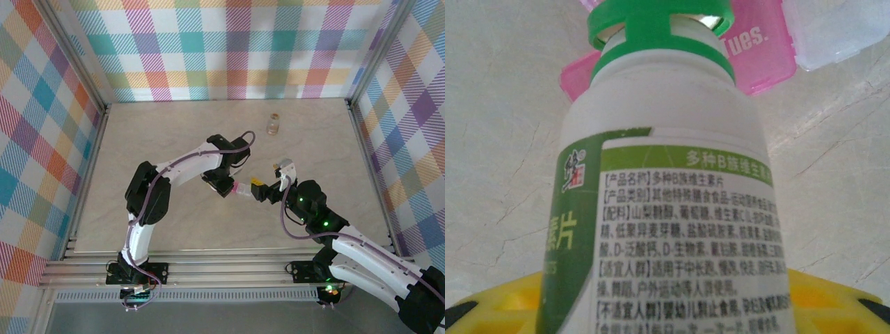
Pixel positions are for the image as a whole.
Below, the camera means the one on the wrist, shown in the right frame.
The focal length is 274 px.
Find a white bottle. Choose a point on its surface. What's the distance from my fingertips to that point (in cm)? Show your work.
Where the fingertips would meet: at (665, 271), depth ≈ 9.3 cm
White bottle: at (668, 175), depth ≈ 4.4 cm
Forward = object depth − fingertip depth = 4.4 − 9.3 = -4.9 cm
Right of the fingertips ≈ 0.0 cm
Down from the fingertips ≈ -3.4 cm
Straight-line distance = √(forward² + right² + down²) = √((-4.9)² + 0.0² + (-3.4)²) = 6.0 cm
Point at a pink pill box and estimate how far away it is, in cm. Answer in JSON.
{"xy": [761, 58], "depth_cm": 9.6}
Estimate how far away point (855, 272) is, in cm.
17.1
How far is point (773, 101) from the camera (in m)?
0.125
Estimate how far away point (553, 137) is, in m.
0.148
